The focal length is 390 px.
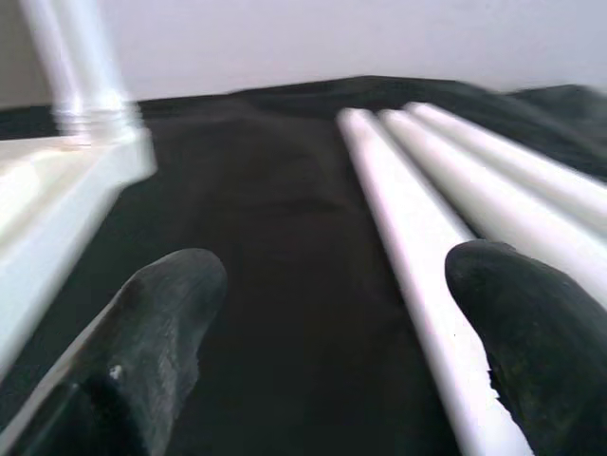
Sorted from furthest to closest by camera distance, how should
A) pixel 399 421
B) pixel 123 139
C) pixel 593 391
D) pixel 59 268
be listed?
pixel 123 139 > pixel 59 268 > pixel 399 421 > pixel 593 391

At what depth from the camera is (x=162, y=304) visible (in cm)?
6.9

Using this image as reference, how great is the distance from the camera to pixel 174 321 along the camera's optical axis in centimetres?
6.9

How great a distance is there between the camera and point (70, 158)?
0.968ft

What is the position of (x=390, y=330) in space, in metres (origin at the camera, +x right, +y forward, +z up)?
(0.040, 0.180, -0.051)

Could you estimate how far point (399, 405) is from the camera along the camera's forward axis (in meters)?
0.147

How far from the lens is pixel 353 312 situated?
193 mm

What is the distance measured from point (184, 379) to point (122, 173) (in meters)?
0.288

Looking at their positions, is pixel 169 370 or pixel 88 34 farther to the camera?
pixel 88 34

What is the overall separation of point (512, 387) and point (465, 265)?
0.028 metres

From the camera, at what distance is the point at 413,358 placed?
0.542ft

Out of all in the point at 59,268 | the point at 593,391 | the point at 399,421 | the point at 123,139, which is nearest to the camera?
the point at 593,391

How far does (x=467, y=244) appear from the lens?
3.79 inches

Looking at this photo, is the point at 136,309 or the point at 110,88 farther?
the point at 110,88

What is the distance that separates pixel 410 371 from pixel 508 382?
0.295 ft

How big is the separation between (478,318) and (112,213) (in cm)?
27.9

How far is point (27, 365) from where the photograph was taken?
17.2cm

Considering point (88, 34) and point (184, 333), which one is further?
point (88, 34)

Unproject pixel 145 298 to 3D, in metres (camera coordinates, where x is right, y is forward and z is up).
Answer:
(-0.028, 0.068, -0.014)

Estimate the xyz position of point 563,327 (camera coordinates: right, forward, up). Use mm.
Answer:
(43, 63, -17)

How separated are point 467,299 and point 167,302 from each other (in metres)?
0.066

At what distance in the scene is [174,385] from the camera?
6.9 centimetres
